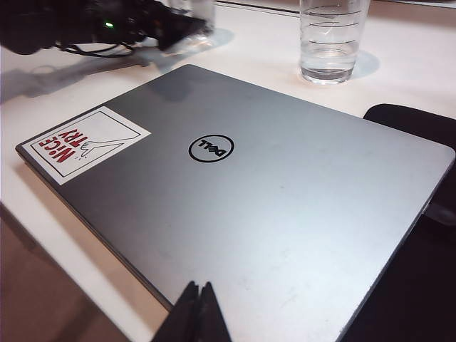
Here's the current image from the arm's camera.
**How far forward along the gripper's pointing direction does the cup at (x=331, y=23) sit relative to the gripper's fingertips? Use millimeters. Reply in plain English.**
Only counting the approach direction, the cup at (x=331, y=23) is forward of the fingertip plane by 322 mm.

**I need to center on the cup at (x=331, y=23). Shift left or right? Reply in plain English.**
With respect to the fingers, the cup at (x=331, y=23) is located on the right.

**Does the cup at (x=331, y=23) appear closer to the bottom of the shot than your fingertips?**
No.

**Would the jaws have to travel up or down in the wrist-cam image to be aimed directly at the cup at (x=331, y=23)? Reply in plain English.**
For the jaws to point directly at the cup at (x=331, y=23), the camera frame direction is up.

